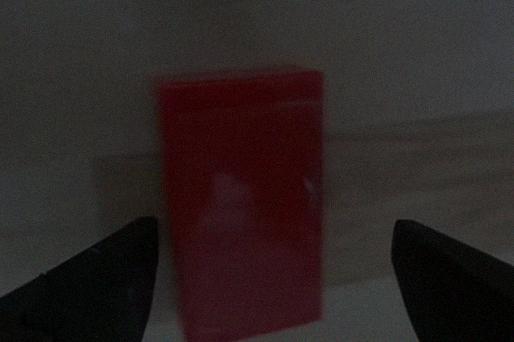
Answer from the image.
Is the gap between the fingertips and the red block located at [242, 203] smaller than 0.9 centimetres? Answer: No
